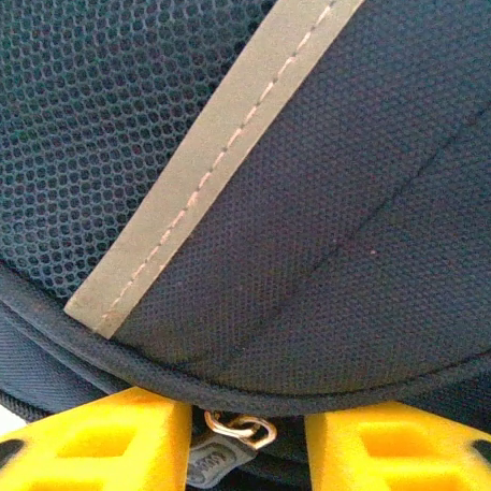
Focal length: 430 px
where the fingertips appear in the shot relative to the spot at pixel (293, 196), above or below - below
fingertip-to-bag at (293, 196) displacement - right by 7 millimetres, up by 51 millimetres, back by 9 millimetres
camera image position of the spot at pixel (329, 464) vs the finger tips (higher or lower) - lower
